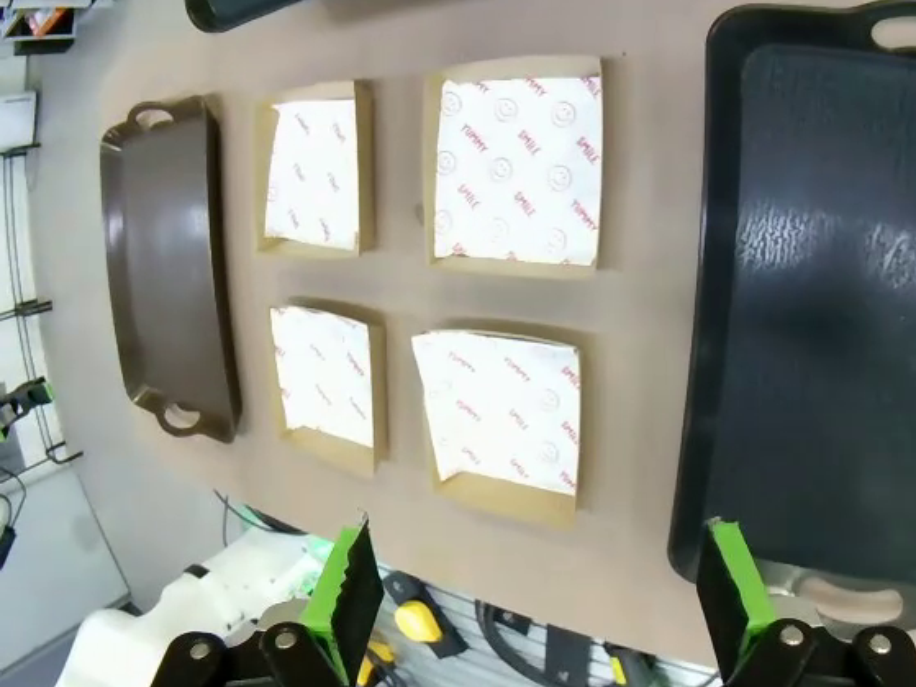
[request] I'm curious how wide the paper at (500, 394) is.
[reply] 122 mm
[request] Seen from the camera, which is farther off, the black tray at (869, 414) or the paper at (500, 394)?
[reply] the paper
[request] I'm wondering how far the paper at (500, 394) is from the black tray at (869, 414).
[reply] 271 mm
